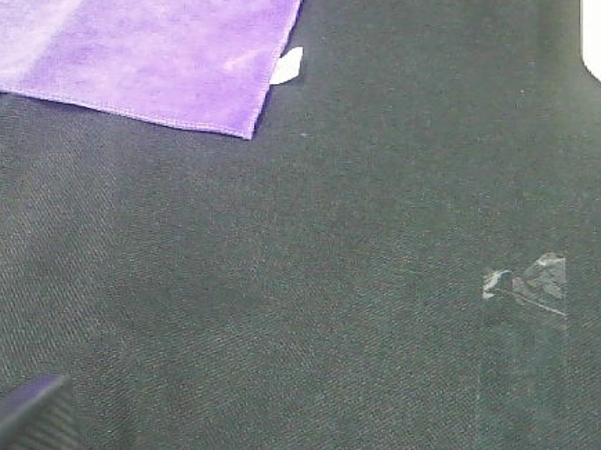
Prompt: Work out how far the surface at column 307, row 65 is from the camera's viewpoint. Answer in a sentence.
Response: I'd say 0.468m.

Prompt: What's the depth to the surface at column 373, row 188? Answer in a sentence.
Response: I'd estimate 0.404m.

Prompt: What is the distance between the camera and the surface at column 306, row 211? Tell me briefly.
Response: 0.397m from the camera.

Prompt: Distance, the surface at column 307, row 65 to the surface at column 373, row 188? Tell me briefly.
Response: approx 0.113m

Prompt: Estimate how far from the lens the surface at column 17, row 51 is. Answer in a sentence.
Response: It's about 0.486m away.

